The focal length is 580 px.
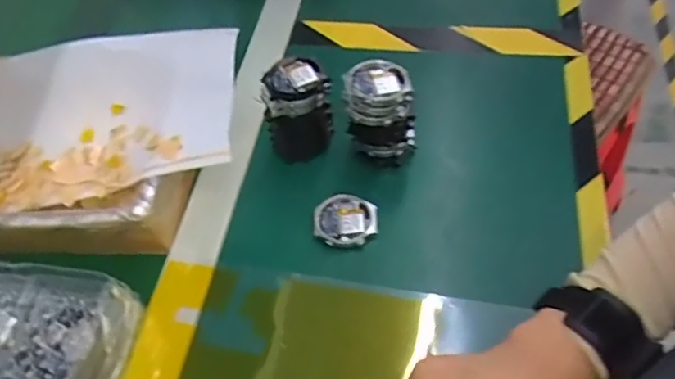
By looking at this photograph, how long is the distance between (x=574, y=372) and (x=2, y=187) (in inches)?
18.38

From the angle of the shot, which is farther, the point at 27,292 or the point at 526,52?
the point at 526,52

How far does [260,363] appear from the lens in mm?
423

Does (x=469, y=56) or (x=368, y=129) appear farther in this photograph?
(x=469, y=56)

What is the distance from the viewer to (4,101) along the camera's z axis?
1.789ft

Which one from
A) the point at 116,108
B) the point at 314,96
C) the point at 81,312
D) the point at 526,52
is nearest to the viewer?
the point at 81,312

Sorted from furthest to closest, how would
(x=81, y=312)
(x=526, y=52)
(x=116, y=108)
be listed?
(x=526, y=52) → (x=116, y=108) → (x=81, y=312)

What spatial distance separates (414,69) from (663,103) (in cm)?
114.2

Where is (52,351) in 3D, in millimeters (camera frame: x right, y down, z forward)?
(-190, 108, 395)

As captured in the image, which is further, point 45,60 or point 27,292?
point 45,60

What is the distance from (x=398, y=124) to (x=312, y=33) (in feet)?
0.692

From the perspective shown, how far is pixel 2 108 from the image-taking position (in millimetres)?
545

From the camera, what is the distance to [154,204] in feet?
1.470

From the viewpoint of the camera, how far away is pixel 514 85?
0.588 meters

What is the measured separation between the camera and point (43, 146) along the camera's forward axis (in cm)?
53.1

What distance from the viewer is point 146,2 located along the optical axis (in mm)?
725

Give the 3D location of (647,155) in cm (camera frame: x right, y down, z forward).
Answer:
(74.5, -8.1, 139.4)

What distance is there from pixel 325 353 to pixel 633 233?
0.224 metres

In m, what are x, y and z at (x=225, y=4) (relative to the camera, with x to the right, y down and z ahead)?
(-0.135, -0.224, 0.702)

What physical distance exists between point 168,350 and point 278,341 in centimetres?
8.5

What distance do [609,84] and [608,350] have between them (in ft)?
2.350

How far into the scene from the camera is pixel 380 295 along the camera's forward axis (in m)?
0.434

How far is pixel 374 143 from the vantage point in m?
0.478
